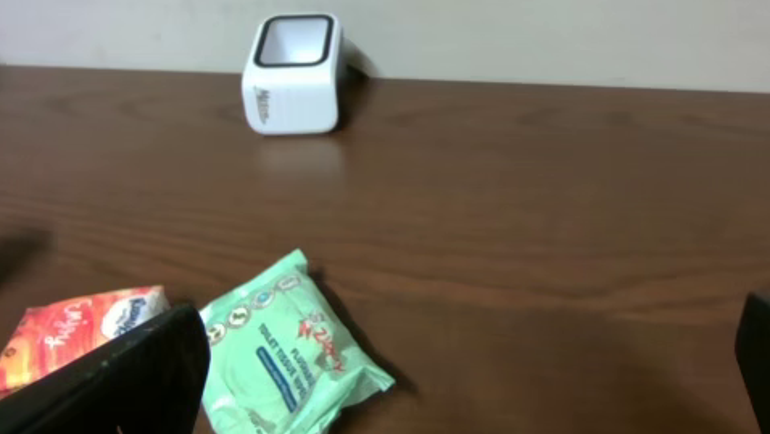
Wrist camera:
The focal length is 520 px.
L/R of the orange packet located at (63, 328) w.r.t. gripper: left
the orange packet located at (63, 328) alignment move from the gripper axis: 21.2cm left; 12.3cm down
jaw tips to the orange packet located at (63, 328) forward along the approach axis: 13.6cm
